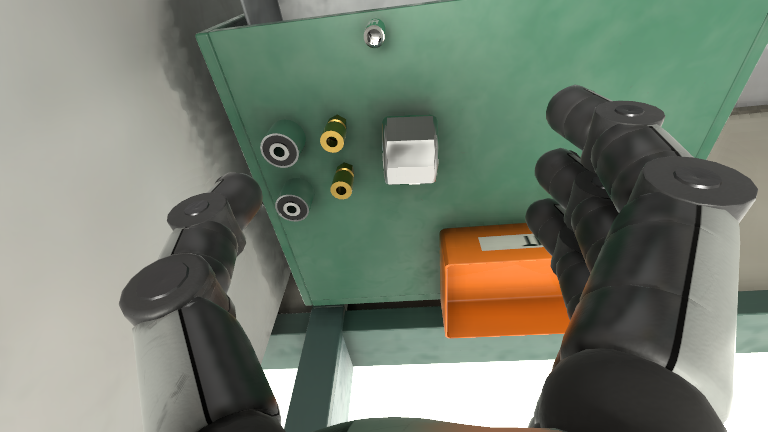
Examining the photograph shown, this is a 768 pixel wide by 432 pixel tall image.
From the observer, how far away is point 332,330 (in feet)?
1.883

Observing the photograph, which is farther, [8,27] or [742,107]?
[742,107]

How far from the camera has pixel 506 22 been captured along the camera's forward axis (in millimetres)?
313

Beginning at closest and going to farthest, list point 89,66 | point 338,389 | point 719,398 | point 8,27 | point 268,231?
point 719,398 → point 8,27 → point 89,66 → point 338,389 → point 268,231

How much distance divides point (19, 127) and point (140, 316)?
0.782 ft

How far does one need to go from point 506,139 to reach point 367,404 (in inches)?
606.73

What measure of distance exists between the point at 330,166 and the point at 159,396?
36.1 centimetres

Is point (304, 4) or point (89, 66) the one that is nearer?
point (89, 66)

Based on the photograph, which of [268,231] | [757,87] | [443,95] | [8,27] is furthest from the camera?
[757,87]

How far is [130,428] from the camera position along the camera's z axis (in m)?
0.284

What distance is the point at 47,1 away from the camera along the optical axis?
9.54 inches

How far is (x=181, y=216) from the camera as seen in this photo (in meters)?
0.113

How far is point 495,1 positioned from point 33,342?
0.432 m

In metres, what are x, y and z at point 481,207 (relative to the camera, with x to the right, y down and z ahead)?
(0.127, -0.011, 0.444)

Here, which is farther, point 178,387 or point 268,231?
point 268,231

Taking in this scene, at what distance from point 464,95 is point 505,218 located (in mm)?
180

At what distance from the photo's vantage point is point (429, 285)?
0.541 meters

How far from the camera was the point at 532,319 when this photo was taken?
0.515 m

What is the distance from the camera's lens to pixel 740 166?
84.7 centimetres

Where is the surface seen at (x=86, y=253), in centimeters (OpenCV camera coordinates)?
(-22.5, 2.8, 25.7)

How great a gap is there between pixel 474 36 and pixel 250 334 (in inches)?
18.57

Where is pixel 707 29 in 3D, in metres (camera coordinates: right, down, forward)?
(0.297, -0.171, 0.313)

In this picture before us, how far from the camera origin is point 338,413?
20.67 inches
